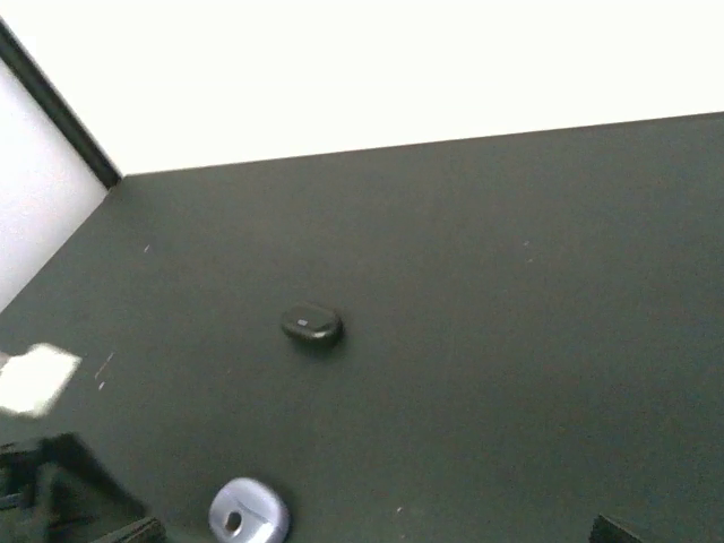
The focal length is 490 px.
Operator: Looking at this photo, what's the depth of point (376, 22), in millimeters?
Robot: 577
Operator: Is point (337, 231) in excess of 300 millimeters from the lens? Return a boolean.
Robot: True
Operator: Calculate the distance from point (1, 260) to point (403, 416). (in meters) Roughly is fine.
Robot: 0.70
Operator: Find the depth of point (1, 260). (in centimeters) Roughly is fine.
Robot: 75
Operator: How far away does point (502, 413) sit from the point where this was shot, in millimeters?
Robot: 370
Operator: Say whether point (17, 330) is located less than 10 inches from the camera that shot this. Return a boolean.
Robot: False
